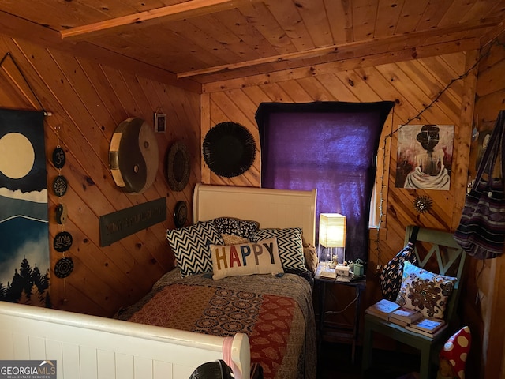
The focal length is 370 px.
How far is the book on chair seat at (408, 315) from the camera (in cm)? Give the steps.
Endpoints: (393, 312), (419, 319)
Actual size: about 18.8 cm
Size in the image = sqrt((419 - 393)^2 + (319 - 312)^2) = 27 px
Depth = focal length * actual size / size in the image = 370 * 18.8 / 27 = 257.6 cm
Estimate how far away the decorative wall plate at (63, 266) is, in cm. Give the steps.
Endpoints: (64, 257), (64, 278)
Actual size: about 10.8 cm
Size in the image = 278 - 257 = 21 px
Depth = focal length * actual size / size in the image = 370 * 10.8 / 21 = 190.3 cm
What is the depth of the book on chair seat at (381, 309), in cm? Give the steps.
Endpoints: (365, 311), (400, 306)
Actual size: about 24.6 cm
Size in the image = sqrt((400 - 365)^2 + (311 - 306)^2) = 35 px
Depth = focal length * actual size / size in the image = 370 * 24.6 / 35 = 260.1 cm
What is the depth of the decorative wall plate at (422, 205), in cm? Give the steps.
Endpoints: (413, 204), (432, 204)
Actual size: about 15.4 cm
Size in the image = 432 - 413 = 19 px
Depth = focal length * actual size / size in the image = 370 * 15.4 / 19 = 299.9 cm
